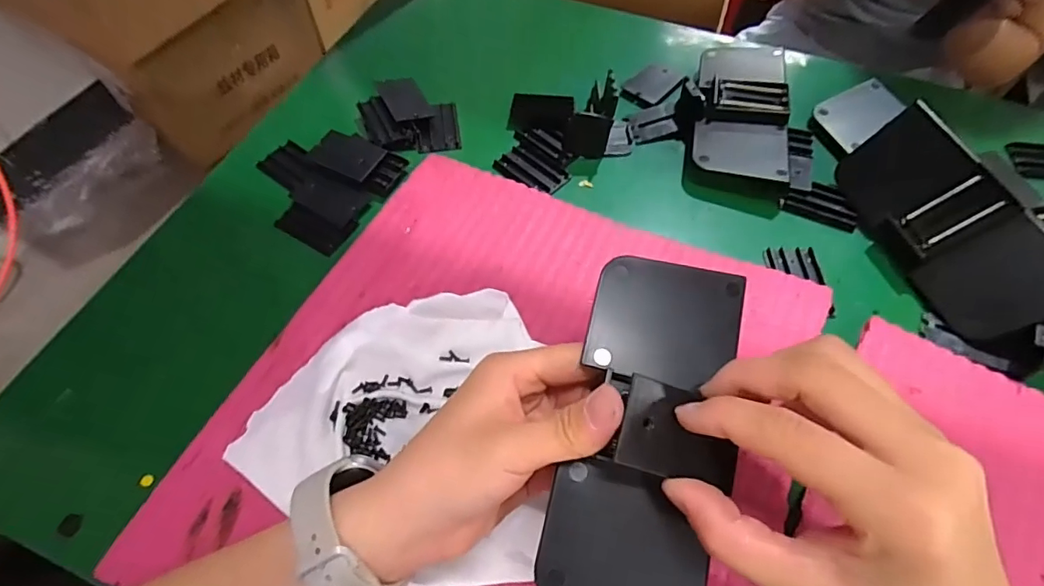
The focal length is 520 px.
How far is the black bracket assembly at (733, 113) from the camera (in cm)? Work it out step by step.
Opposite edges: (733, 45), (733, 192)
Physical size ≈ 12.1 cm
Size in the image = 192 - 45 = 147 px
Distance = focal length · physical size / size in the image = 520 · 12.1 / 147 = 42.8 cm
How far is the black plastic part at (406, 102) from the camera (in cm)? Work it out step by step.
Opposite edges: (377, 83), (433, 115)
Physical size ≈ 5.4 cm
Size in the image = √((433 - 377)² + (115 - 83)²) = 64 px
Distance = focal length · physical size / size in the image = 520 · 5.4 / 64 = 43.9 cm
